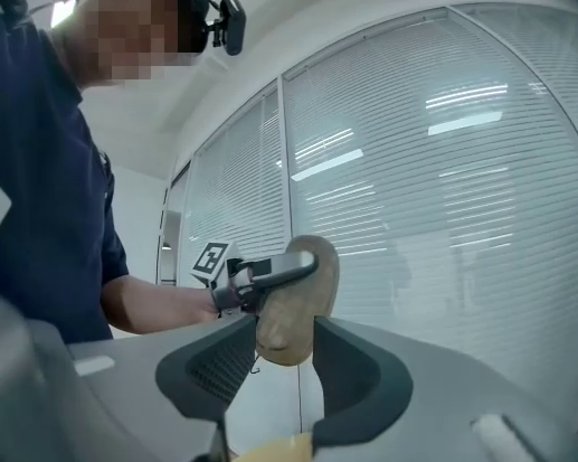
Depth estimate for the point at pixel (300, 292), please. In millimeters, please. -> about 187 mm
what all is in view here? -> A person in a navy shirt, a beige oval object, dark gripper jaws, a black-and-white marker cube, a grey surface and windows with blinds.
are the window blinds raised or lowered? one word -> Lowered
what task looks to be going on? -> handling a slipper-like item with a gripper
